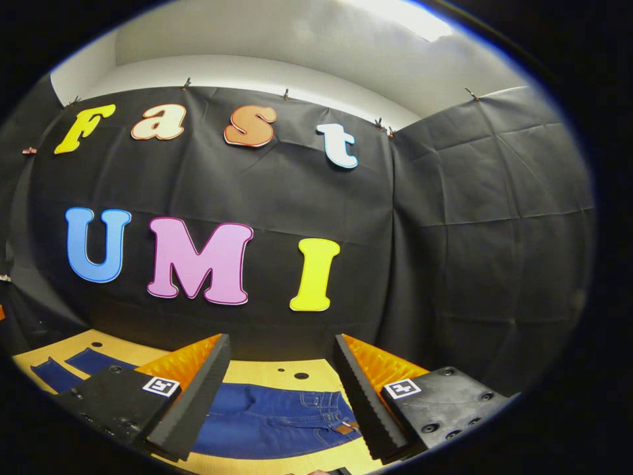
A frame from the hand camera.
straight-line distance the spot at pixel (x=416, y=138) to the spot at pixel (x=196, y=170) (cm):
105.1
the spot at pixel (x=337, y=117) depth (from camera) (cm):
92.9
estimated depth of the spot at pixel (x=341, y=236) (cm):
78.0
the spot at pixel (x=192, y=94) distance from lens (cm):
64.0
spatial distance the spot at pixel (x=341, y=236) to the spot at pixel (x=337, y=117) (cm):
71.7
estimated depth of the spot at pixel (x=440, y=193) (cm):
76.3
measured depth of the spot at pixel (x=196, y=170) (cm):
59.2
